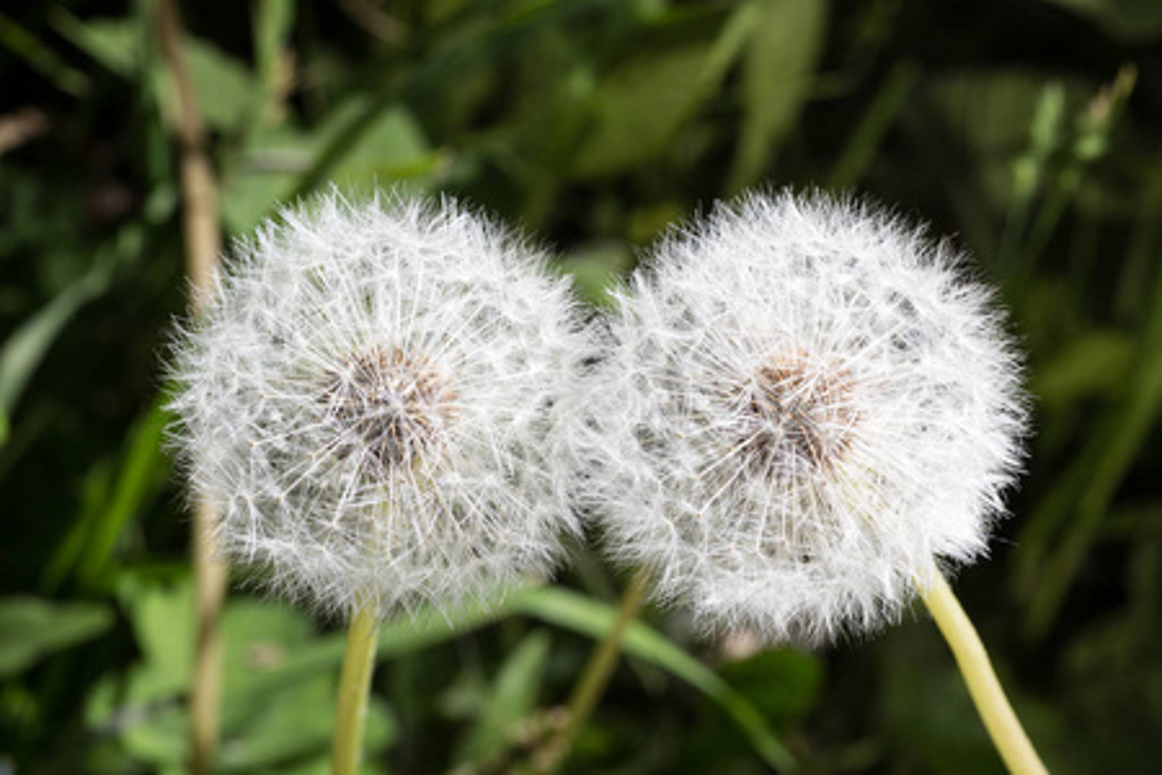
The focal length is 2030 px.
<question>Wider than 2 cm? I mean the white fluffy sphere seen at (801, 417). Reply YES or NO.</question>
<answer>YES</answer>
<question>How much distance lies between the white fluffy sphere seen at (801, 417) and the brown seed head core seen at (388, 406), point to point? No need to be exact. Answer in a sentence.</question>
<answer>That's roughly 4 cm.</answer>
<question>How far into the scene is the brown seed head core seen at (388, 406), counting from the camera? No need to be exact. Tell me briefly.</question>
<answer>Estimated at 20 cm.</answer>
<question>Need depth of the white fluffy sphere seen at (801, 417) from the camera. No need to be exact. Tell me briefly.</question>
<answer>Close to 21 cm.</answer>
